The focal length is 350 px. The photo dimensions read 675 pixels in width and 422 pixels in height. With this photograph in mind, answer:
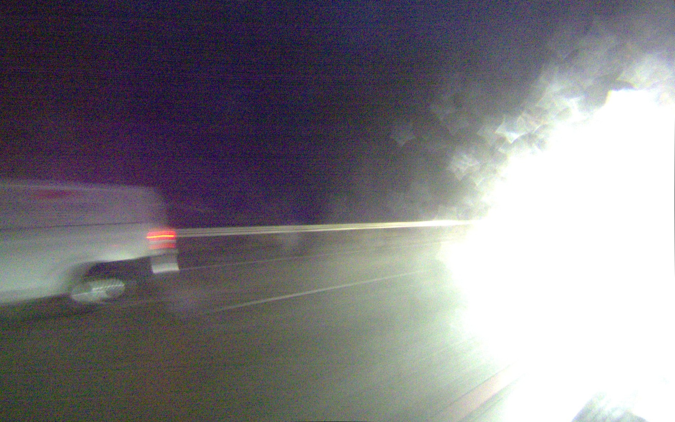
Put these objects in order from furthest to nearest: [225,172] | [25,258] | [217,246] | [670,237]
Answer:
[225,172]
[670,237]
[217,246]
[25,258]

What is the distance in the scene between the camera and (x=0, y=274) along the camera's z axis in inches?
172

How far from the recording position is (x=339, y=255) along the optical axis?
10.8 m

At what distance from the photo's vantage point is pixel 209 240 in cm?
1569

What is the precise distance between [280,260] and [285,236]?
5.29 m

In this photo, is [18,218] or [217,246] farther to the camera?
[217,246]

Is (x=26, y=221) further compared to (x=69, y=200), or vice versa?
(x=69, y=200)

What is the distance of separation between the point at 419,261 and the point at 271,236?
30.8 feet

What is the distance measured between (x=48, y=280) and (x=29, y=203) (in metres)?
1.02

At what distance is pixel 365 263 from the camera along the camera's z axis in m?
9.58

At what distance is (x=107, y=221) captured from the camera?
5.17 meters

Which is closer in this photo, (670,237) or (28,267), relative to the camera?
(28,267)

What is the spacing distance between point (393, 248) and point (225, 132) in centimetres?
2552

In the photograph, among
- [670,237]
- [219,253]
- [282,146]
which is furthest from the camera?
[282,146]

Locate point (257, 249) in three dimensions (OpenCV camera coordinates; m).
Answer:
(-2.98, 1.59, 13.74)

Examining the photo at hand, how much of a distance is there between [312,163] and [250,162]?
5107 mm

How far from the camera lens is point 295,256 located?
10.8m

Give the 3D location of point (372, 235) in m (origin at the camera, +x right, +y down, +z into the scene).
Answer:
(2.07, 1.43, 18.43)

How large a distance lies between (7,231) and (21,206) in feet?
1.10

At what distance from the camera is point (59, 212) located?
4827 millimetres

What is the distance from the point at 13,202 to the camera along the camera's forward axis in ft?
14.9

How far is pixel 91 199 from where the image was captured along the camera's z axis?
16.7 feet

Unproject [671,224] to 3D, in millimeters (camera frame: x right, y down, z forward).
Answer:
(14837, 730, 15305)
